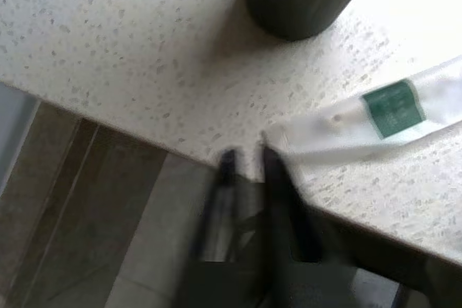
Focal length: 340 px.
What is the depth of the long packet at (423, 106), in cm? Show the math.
Actual span: about 3.4 cm
Opposite edges: (411, 76), (434, 131)
Apparent span = sqrt((434 - 411)^2 + (131 - 76)^2) = 60 px
Distance from the camera = focal length * actual span / apparent span = 340 * 3.4 / 60 = 19.3 cm
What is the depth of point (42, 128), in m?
0.459
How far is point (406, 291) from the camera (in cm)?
79.7
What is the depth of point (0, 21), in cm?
21.0
